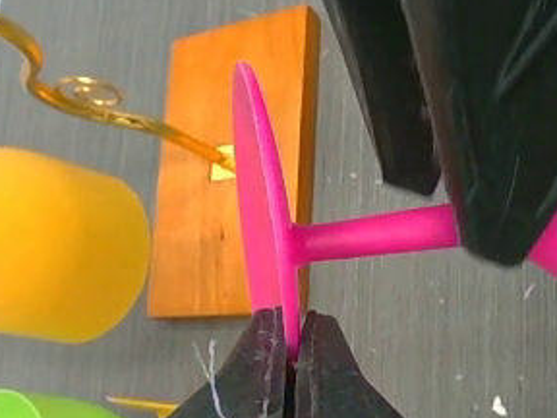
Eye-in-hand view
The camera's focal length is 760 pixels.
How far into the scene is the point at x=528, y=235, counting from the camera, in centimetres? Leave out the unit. 14.3
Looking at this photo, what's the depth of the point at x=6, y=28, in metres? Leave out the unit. 0.346
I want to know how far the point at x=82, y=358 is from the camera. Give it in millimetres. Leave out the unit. 576
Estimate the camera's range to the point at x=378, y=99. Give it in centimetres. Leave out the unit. 17.0
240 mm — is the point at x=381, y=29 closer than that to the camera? Yes
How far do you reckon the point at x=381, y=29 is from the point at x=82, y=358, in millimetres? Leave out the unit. 471
